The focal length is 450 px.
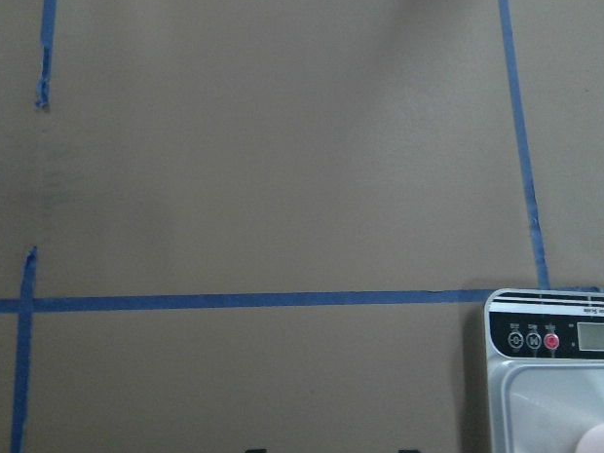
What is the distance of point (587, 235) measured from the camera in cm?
39.0

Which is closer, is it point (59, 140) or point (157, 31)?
point (59, 140)

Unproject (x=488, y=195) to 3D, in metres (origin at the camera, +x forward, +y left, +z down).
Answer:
(0.385, -0.158, -0.026)

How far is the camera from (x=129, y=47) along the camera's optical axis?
370mm

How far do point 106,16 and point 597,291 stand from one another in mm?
469

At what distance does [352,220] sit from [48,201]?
0.232 metres

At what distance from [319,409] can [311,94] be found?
25.2 centimetres

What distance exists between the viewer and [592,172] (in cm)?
40.3

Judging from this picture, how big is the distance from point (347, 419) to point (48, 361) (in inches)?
8.57

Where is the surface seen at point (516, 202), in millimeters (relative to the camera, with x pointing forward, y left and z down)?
(387, -183, -21)

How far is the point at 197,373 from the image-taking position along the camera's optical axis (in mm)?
327

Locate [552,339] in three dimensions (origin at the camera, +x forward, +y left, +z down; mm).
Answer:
(347, -193, 87)

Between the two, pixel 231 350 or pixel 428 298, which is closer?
pixel 231 350

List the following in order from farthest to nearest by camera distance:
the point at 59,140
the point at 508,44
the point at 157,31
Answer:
the point at 508,44 → the point at 157,31 → the point at 59,140

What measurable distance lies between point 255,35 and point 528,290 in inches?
12.01

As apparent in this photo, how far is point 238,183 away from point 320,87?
0.362ft

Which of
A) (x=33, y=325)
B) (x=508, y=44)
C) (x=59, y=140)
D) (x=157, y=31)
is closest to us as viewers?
(x=33, y=325)

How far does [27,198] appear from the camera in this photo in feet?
1.103

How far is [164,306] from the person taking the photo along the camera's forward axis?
1.096ft

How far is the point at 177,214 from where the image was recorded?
0.348 metres

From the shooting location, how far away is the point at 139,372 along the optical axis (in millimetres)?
323

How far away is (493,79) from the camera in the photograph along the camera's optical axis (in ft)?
1.338

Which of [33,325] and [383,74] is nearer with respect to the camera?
[33,325]
